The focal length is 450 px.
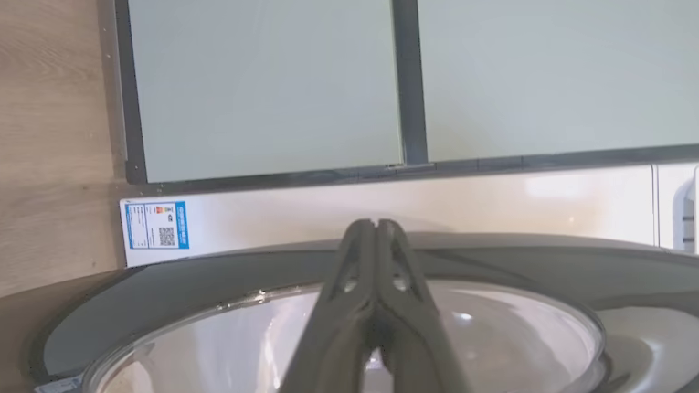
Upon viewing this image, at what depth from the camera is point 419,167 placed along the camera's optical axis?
0.51 m

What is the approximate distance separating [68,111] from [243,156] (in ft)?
0.92

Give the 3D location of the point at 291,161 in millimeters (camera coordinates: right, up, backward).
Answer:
(-73, 45, -576)

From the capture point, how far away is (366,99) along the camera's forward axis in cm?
53.0

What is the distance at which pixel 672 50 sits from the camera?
1.315 feet

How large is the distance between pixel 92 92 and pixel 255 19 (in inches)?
11.99

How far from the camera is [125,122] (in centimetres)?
69.1

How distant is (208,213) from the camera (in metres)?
0.63

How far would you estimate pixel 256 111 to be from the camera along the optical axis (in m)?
0.59

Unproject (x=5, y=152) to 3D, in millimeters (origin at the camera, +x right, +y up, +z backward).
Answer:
(-427, 55, -581)

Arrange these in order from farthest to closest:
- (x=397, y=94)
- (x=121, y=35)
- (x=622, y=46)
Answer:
(x=121, y=35)
(x=397, y=94)
(x=622, y=46)

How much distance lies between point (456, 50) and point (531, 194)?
0.18 metres

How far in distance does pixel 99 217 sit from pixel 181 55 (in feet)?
0.90

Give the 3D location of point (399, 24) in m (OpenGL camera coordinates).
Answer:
(0.058, 0.198, -0.507)

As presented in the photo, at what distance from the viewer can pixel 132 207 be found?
2.241ft

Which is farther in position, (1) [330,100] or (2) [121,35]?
(2) [121,35]

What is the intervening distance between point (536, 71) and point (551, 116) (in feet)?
0.16

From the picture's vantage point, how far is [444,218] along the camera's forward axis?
19.77 inches

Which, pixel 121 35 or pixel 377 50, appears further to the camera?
pixel 121 35

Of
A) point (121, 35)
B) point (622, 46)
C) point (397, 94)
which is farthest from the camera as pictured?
point (121, 35)

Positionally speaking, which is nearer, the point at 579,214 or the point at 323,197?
the point at 579,214

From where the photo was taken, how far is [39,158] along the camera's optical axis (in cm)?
62.3

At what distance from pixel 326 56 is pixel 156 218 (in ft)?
1.11
